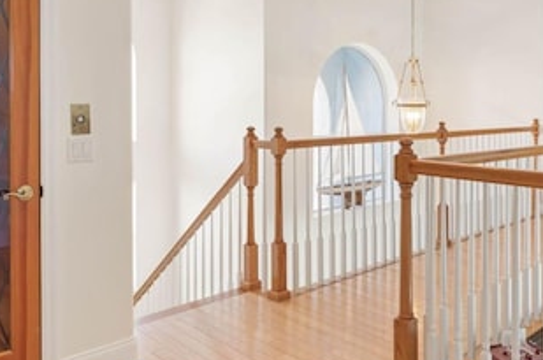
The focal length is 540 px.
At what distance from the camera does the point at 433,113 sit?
284 inches

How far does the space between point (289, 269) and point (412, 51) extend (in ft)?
13.1

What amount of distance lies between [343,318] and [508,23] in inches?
182

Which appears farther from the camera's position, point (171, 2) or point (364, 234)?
point (171, 2)

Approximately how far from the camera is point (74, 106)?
2568 mm

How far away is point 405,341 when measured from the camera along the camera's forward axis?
242 centimetres

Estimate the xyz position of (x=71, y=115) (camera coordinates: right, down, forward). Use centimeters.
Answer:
(-92, -31, 256)

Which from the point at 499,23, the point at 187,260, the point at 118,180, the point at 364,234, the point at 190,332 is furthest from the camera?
the point at 499,23

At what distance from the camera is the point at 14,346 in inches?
102

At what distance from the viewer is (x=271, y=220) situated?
5.53 m

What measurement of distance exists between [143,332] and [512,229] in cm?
215

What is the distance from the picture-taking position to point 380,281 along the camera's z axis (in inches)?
165

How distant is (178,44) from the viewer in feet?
21.8

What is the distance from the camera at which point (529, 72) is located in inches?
242

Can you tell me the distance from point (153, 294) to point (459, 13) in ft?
16.6

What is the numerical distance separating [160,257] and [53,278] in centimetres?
450

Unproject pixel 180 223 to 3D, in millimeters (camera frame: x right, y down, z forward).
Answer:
(-1105, 508, 6927)

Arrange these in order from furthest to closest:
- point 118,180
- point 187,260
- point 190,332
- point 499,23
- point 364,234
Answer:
point 499,23, point 187,260, point 364,234, point 190,332, point 118,180

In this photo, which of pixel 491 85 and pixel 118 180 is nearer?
pixel 118 180

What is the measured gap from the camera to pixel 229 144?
6.03 m

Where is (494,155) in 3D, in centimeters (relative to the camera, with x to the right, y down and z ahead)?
(103, -12, 243)

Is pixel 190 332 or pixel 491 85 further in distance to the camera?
pixel 491 85

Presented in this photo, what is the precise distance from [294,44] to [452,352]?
13.0 feet
